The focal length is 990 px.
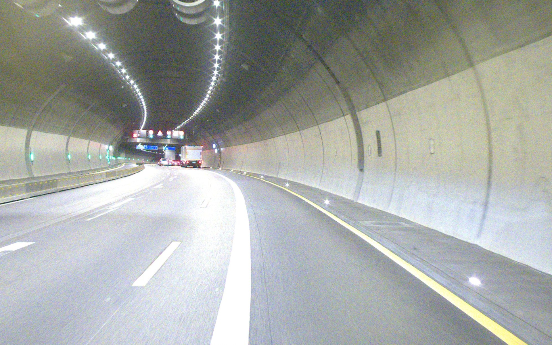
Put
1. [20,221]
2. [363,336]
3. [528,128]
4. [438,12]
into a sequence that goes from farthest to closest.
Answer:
[20,221] > [438,12] > [528,128] > [363,336]

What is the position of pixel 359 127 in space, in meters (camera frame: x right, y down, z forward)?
(3.08, -1.49, 35.53)

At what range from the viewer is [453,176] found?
20.0 metres

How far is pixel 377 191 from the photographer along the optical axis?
1204 inches

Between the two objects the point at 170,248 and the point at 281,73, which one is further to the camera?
the point at 281,73

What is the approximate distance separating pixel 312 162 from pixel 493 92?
40255 millimetres

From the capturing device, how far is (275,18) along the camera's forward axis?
35555 millimetres

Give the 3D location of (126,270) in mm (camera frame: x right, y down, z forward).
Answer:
(-1933, 1319, 12902)

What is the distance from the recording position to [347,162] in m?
40.2

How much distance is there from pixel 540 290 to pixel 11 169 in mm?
46775

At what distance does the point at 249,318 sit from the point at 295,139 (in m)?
57.8

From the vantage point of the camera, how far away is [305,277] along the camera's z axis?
12.4m

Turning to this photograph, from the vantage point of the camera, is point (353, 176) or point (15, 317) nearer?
point (15, 317)

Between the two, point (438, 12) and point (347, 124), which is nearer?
point (438, 12)

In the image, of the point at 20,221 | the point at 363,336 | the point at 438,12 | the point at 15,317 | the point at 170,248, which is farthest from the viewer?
the point at 20,221

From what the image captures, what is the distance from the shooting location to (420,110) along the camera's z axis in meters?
23.1

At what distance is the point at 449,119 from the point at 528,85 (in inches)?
243

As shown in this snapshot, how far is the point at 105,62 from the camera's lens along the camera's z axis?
6242 centimetres

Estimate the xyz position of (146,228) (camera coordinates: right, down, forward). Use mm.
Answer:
(-2603, 1208, 20020)

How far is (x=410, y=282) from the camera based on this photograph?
11.8m

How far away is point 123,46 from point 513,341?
51.7 metres

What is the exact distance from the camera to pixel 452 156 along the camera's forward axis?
20258 mm

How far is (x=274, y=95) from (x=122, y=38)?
1140 cm
